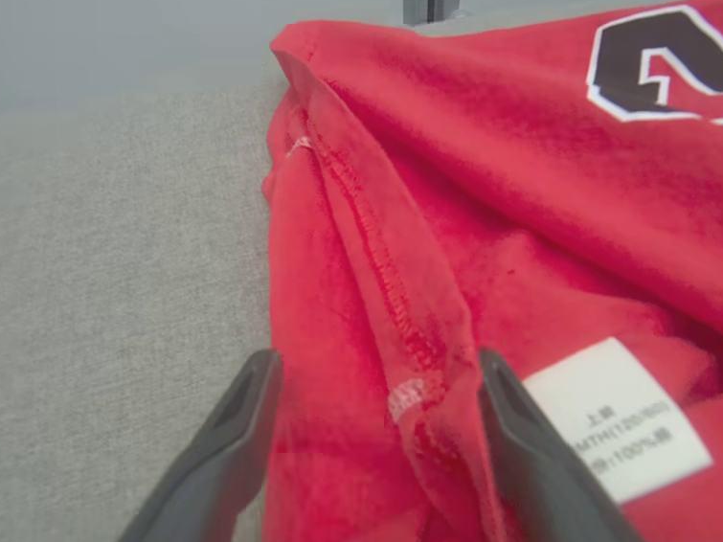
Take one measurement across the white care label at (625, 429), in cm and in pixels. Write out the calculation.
Actual size ≈ 2.9 cm
Endpoints: (571, 356), (667, 485)
Size in pixels = √((667 − 571)² + (485 − 356)²) = 161 px
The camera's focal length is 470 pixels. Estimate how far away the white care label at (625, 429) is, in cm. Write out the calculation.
Distance = focal length × actual size / size in pixels = 470 × 2.9 / 161 = 8.5 cm
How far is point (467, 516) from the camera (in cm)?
9.3
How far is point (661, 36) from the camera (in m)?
0.16
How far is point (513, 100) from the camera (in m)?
0.15
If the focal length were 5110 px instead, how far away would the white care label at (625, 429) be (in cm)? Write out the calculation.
Distance = focal length × actual size / size in pixels = 5110 × 2.9 / 161 = 92.0 cm
